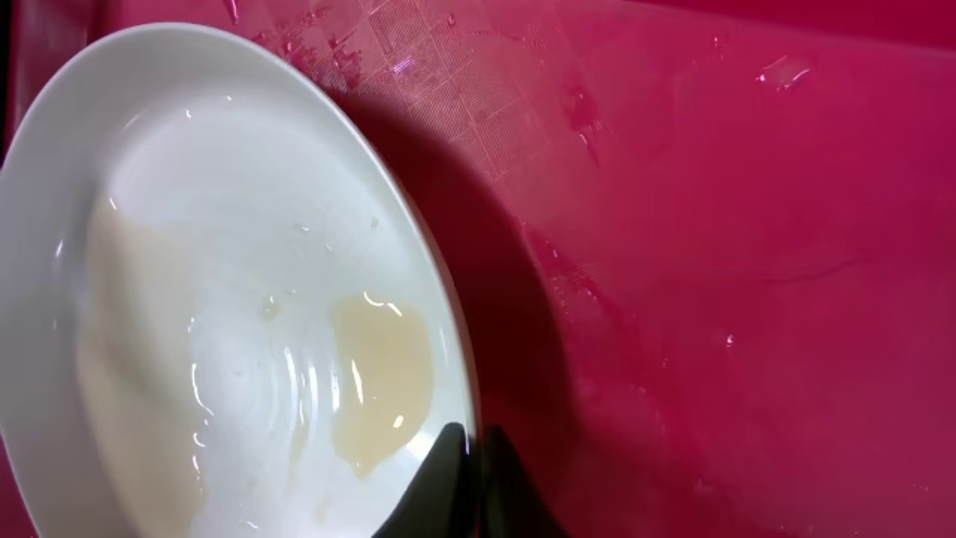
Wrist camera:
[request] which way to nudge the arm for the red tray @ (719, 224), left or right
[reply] right
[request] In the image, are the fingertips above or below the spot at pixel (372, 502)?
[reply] above
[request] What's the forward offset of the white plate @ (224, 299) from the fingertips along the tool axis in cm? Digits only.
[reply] 4.8
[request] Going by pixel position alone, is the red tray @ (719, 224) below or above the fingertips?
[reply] above
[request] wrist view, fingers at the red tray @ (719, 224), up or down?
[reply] up
